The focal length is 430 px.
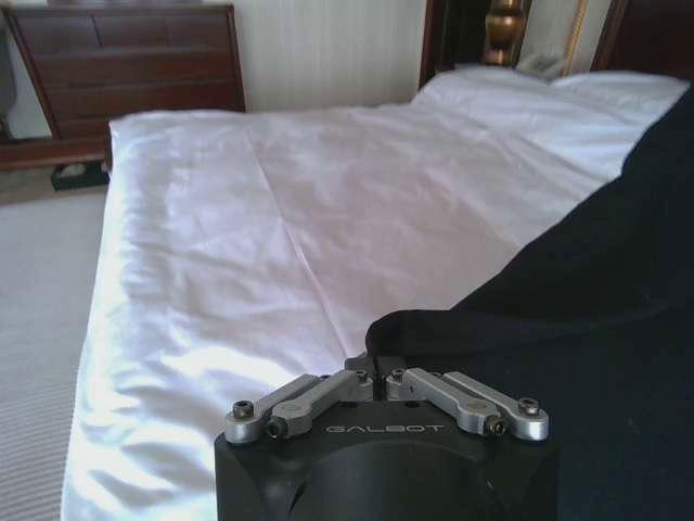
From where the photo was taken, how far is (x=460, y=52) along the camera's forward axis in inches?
132.82

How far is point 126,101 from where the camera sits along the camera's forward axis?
255.0cm

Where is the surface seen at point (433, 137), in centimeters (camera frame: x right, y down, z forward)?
(24.3, -37.0, 122.6)

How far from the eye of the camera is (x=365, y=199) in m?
0.882

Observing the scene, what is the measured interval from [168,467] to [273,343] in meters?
0.178

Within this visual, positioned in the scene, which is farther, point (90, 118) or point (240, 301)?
point (90, 118)

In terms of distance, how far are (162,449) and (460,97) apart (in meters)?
1.498

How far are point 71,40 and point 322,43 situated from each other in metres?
1.670

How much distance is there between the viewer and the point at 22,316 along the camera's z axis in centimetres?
84.3

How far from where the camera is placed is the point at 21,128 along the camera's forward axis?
108.79 inches

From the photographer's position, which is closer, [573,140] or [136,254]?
[136,254]

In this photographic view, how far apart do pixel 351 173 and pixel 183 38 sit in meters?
2.116

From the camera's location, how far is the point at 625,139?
1019 millimetres

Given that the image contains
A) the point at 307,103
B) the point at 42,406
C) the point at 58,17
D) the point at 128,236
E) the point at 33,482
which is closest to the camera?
the point at 33,482

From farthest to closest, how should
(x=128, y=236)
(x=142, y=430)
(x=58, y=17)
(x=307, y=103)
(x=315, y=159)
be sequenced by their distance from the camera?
(x=307, y=103)
(x=58, y=17)
(x=315, y=159)
(x=128, y=236)
(x=142, y=430)

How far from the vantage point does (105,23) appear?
232.5 centimetres

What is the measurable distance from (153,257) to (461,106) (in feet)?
4.028

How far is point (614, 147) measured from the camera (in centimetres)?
102.6

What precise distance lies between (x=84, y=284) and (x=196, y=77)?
2.111 metres

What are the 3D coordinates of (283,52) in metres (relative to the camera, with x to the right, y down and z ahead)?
(-0.484, -1.588, 3.165)

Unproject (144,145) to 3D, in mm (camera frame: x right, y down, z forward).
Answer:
(-552, -326, 1153)

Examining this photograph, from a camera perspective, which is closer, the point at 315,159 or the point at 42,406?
the point at 42,406

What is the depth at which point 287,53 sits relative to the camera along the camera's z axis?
10.439 feet
